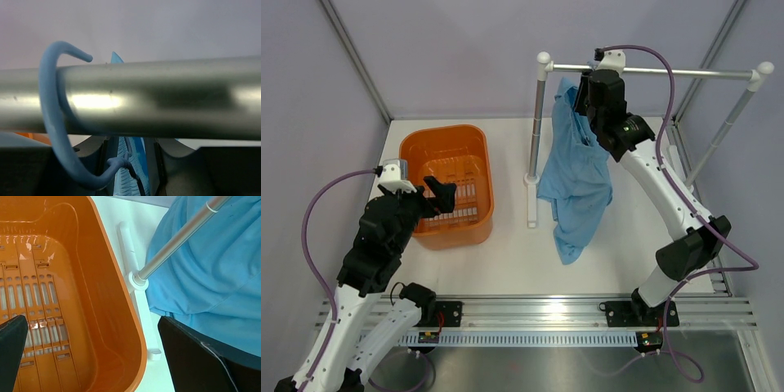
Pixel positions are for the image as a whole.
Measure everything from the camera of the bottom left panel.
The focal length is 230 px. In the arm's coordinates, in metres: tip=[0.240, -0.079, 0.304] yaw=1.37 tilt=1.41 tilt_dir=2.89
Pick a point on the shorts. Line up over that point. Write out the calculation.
Shorts: pixel (225, 249)
Spot straight below the gripper: (42, 386)
Gap right in the picture ~ 0.289 m
Gap up in the picture ~ 0.230 m
Picture right, in the arm's axes = (cos(yaw), sin(yaw)) = (cos(1.37), sin(1.37)) = (0.199, 0.980)
Picture up, in the arm's axes = (-sin(yaw), cos(yaw)) = (-0.980, 0.199)
Move = gap right * picture right + gap up * picture up = 0.289 * (0.199, 0.980) + 0.230 * (-0.980, 0.199) = (-0.168, 0.329) m
New position = tip + move = (0.240, -0.079) + (-0.168, 0.329) = (0.072, 0.250) m
Distance to move = sqrt((-0.168)**2 + 0.329**2) = 0.369 m
Lined up before moving (within 0.02 m)? 0.369 >= 0.02, so no
